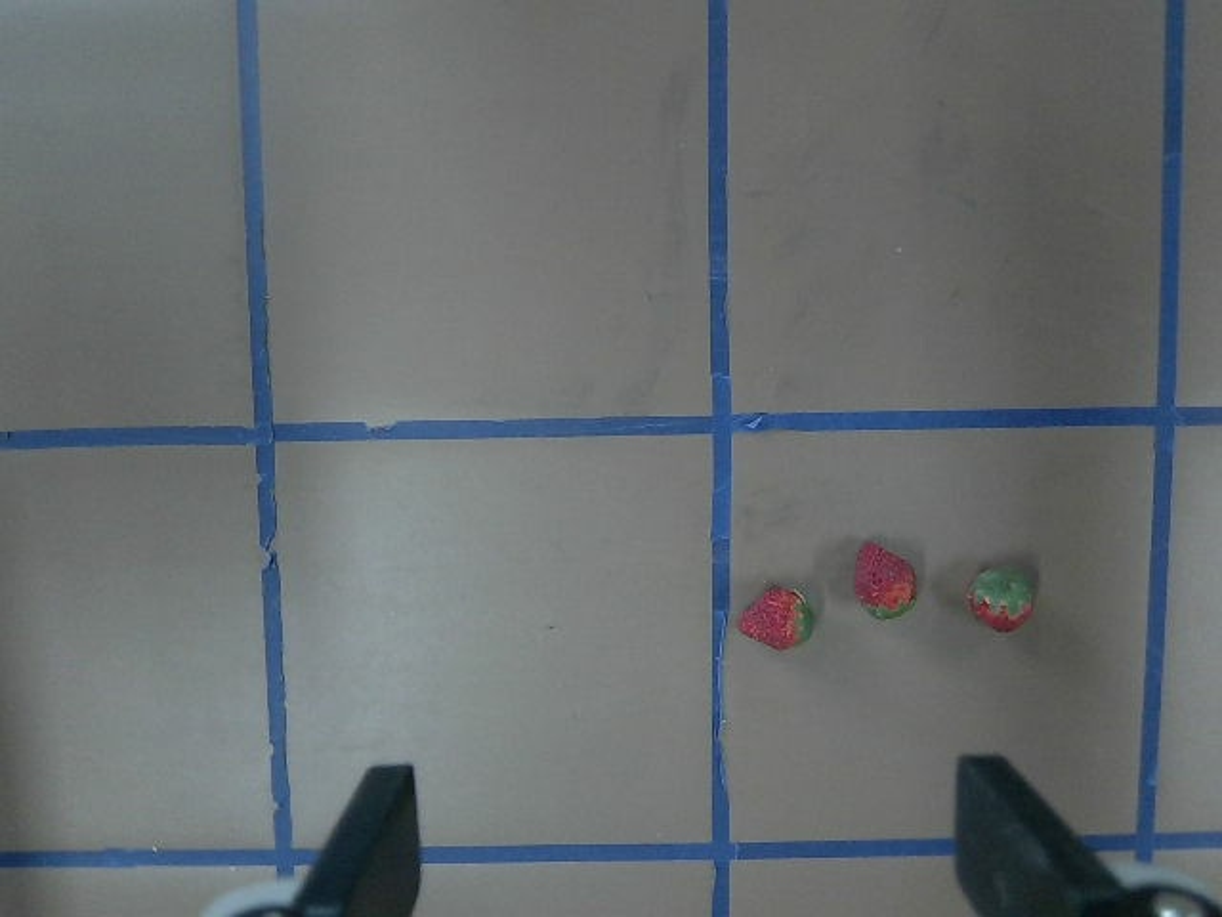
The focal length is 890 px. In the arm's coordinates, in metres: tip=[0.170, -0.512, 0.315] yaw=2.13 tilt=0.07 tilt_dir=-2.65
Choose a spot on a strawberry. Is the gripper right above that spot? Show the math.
Strawberry: at (778, 619)
Spot straight below the gripper: (640, 551)
Gap right in the picture ≈ 0.069 m
Gap up in the picture ≈ -0.034 m
Picture right, in the arm's axes = (cos(yaw), sin(yaw)) = (cos(2.13), sin(2.13)) = (-0.531, 0.848)
Picture up, in the arm's axes = (-sin(yaw), cos(yaw)) = (-0.848, -0.531)
Move = gap right · picture right + gap up · picture up = 0.069 · (-0.531, 0.848) + (-0.034) · (-0.848, -0.531) = (-0.008, 0.077) m
Goal = tip + move = (0.170, -0.512) + (-0.008, 0.077) = (0.162, -0.435) m
Length of the move = √((-0.008)² + 0.077²) = 0.077 m
Lined up (within 0.02 m)? 0.077 ≥ 0.02, so no
